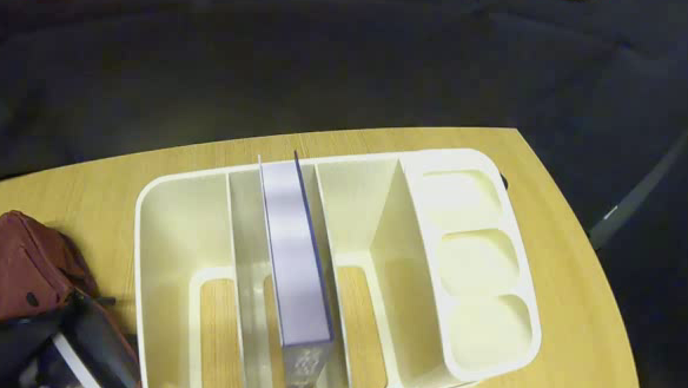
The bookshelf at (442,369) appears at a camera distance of 10.6 in.
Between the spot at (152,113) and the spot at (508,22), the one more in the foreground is the spot at (508,22).
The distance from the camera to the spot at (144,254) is 11.8 in.
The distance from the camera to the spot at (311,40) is 17.2 in.
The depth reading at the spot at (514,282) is 12.5 in.
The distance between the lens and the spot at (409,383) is 13.5 in.
